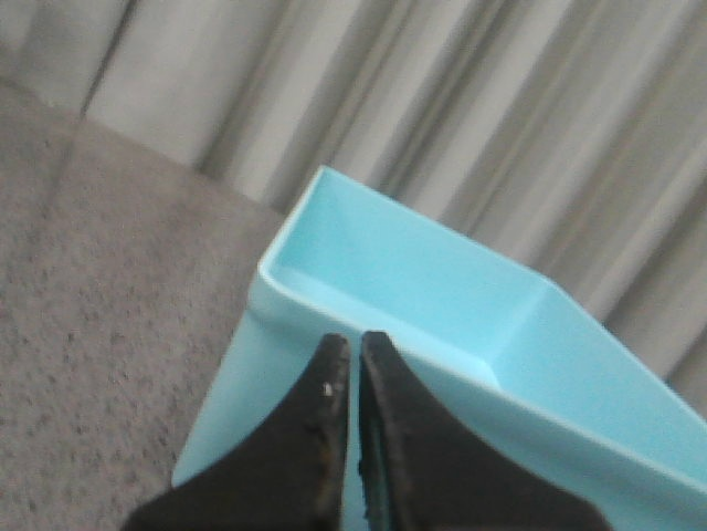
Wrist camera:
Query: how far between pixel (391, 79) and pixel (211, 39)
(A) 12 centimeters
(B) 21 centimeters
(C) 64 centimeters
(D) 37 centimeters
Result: (B)
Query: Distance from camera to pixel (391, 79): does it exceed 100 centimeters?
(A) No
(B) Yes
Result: (A)
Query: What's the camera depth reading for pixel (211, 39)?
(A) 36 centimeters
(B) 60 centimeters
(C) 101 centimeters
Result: (B)
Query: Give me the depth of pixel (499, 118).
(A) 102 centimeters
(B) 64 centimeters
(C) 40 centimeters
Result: (B)
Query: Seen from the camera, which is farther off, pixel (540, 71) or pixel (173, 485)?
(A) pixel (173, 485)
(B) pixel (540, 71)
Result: (B)
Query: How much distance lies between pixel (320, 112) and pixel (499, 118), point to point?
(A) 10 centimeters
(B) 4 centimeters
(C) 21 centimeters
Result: (C)
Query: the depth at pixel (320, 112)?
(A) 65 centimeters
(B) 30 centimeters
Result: (A)
